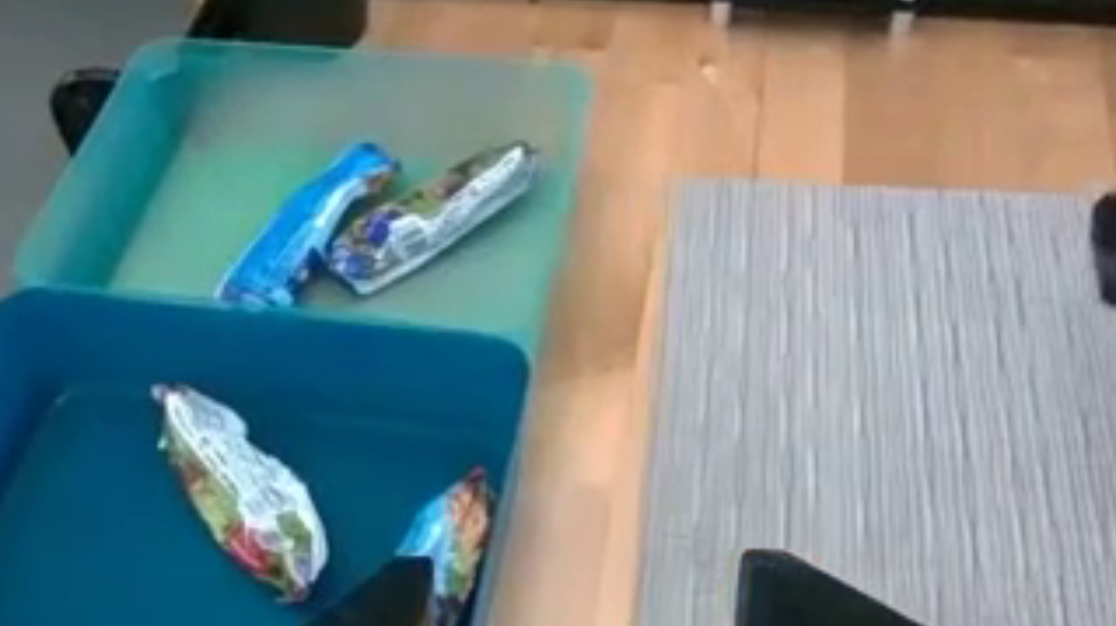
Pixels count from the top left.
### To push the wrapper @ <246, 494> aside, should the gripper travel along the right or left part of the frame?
left

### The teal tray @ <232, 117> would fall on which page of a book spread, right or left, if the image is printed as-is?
left

